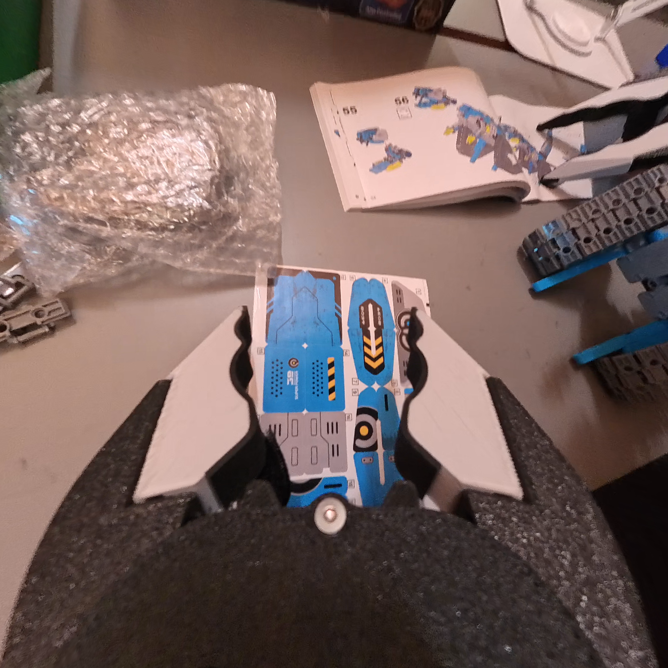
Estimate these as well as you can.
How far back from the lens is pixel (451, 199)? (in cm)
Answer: 24
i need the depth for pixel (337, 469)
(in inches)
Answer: 7
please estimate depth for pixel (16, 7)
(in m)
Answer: 0.17
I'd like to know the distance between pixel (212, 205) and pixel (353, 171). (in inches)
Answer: 5
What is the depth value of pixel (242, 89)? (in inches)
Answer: 7
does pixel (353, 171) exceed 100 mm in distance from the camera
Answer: yes
